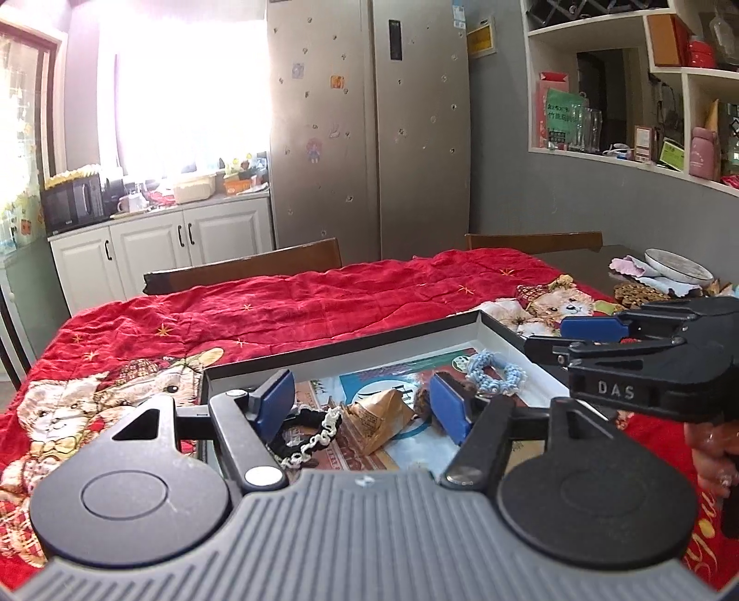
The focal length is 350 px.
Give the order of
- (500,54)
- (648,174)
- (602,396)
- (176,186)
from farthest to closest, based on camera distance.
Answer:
(176,186) → (500,54) → (648,174) → (602,396)

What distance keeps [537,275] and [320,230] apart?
101.0cm

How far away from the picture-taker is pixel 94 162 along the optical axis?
5.023ft

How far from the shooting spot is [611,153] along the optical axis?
0.888 meters

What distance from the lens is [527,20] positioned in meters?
0.947

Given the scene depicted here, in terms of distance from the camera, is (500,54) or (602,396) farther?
(500,54)

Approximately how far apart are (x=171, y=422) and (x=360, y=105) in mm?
1432

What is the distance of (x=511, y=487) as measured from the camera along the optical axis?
0.054 m

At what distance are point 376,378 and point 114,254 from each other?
5.889 ft

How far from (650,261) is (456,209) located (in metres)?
1.026

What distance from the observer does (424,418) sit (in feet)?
0.940

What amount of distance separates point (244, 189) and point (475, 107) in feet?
4.169

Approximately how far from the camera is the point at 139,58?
1448mm

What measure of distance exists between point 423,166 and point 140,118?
5.847 ft

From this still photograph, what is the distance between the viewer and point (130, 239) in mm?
1483

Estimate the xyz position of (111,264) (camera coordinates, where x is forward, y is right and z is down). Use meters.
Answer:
(1.486, -1.377, -0.160)

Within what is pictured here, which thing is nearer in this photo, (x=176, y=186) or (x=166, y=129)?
(x=176, y=186)

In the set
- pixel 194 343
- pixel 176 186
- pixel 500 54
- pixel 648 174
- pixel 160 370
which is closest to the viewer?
pixel 160 370

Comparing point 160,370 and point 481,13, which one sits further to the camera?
point 481,13

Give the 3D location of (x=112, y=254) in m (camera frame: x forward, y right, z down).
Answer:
(1.472, -1.357, -0.210)

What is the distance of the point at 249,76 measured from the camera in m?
1.722

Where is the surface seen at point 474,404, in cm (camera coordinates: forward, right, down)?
(10.1, 3.4, 3.5)

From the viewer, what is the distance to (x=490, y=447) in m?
0.070
